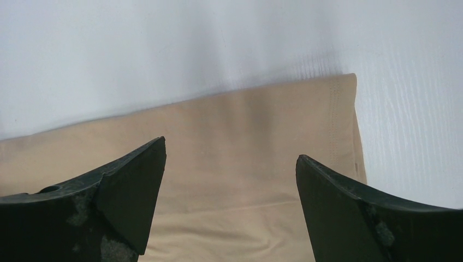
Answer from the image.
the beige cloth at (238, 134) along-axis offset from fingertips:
0.076 meters.
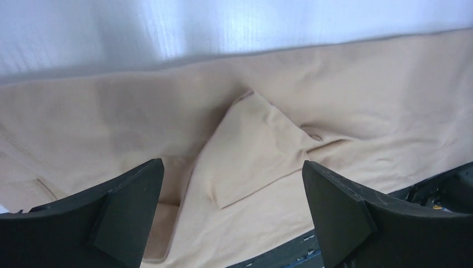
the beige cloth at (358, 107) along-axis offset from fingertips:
0.113 meters.
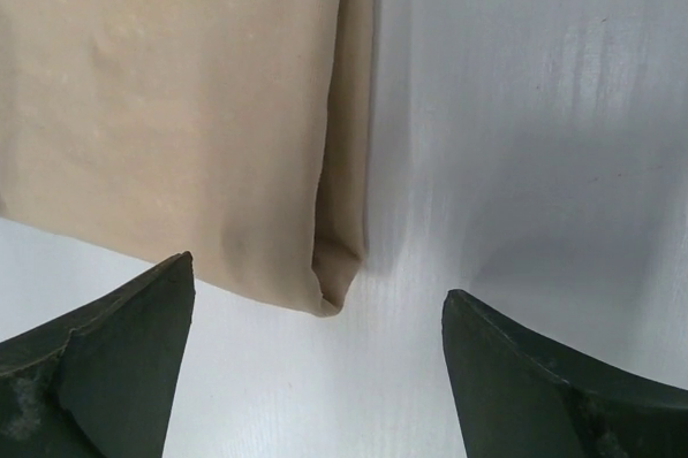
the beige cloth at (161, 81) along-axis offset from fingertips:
0.092 meters.
